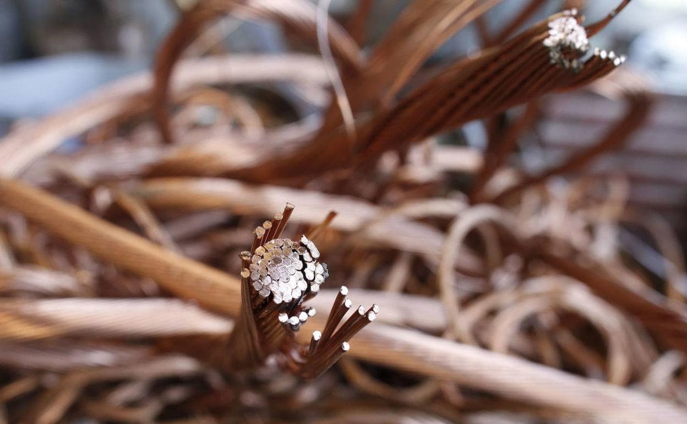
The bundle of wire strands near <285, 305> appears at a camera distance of 23.9 cm.
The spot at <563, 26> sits 27.6 cm from the camera.
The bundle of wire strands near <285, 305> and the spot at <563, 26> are 13.5 cm apart.
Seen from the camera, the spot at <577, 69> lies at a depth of 28.4 cm.
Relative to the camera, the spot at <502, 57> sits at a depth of 29.6 cm.
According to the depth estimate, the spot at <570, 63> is 28.1 cm from the camera.
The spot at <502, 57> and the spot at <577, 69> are 2.8 cm apart.
